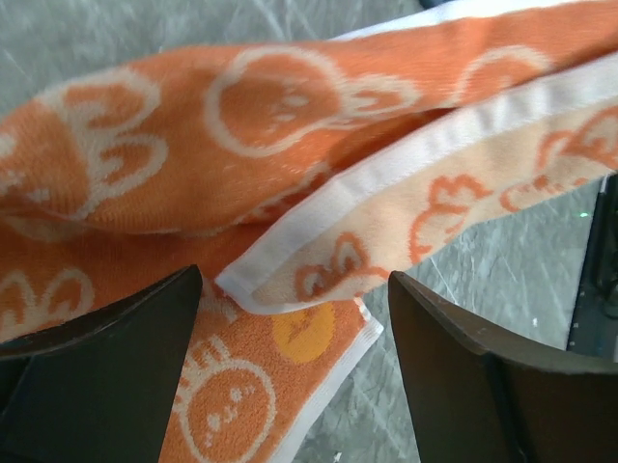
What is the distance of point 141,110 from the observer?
100 mm

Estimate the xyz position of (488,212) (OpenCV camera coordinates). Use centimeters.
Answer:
(8.4, -1.0, 17.6)

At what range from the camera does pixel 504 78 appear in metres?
0.127

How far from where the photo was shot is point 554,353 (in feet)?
0.243

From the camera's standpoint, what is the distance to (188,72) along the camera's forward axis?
10.1cm

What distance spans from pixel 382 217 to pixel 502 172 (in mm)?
50

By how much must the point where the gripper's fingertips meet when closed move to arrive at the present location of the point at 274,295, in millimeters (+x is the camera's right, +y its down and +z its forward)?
(-7, 7, 5)

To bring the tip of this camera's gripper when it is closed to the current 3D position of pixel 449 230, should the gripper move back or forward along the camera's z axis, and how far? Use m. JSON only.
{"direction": "forward", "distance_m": 0.023}

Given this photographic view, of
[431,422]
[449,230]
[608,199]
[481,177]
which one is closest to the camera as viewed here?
[431,422]

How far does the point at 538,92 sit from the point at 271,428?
183 millimetres

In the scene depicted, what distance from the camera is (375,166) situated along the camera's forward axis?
0.469ft

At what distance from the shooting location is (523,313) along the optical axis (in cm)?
34.2

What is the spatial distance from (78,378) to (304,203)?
9.1 centimetres

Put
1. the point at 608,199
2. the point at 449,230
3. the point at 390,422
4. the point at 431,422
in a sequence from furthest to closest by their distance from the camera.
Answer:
the point at 608,199 → the point at 390,422 → the point at 449,230 → the point at 431,422

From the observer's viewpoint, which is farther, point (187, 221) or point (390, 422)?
point (390, 422)

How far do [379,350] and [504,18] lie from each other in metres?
0.187

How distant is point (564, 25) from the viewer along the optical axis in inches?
4.80

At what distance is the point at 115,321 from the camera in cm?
9.0

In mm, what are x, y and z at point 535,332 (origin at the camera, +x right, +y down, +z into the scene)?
(216, 93, 354)

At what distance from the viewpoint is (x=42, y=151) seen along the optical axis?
0.090 metres

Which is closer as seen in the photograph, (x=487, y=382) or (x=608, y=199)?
(x=487, y=382)

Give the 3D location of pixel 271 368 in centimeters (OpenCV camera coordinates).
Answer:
(-1.8, 6.9, 19.2)

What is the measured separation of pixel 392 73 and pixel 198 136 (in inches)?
2.50

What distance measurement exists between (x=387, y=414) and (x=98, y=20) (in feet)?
0.856

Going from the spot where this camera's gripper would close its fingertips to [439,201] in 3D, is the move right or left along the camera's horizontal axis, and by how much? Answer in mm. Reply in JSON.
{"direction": "right", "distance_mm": 61}

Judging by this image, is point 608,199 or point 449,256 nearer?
point 449,256

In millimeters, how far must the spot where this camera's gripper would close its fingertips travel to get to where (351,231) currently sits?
30
